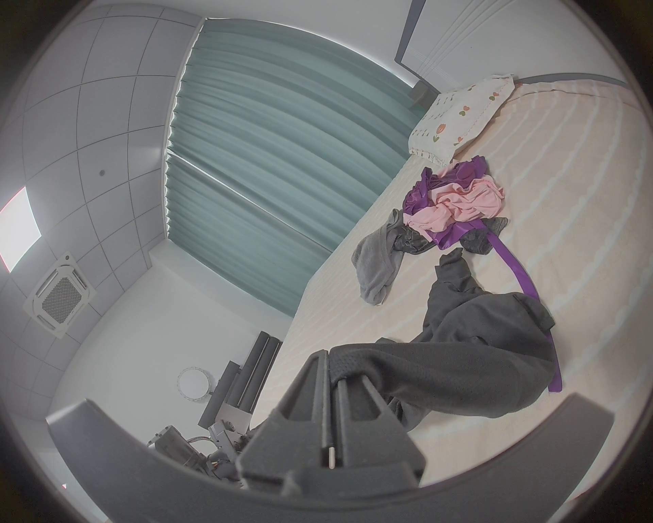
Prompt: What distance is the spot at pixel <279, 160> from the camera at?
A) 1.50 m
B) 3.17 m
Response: A)

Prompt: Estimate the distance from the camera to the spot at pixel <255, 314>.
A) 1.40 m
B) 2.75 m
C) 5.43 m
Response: B)

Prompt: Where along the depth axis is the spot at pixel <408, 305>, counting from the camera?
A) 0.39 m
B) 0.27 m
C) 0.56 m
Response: A)

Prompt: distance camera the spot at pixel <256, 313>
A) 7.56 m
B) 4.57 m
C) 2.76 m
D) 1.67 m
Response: C)

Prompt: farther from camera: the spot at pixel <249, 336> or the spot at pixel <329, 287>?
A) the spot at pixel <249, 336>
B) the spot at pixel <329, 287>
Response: A)

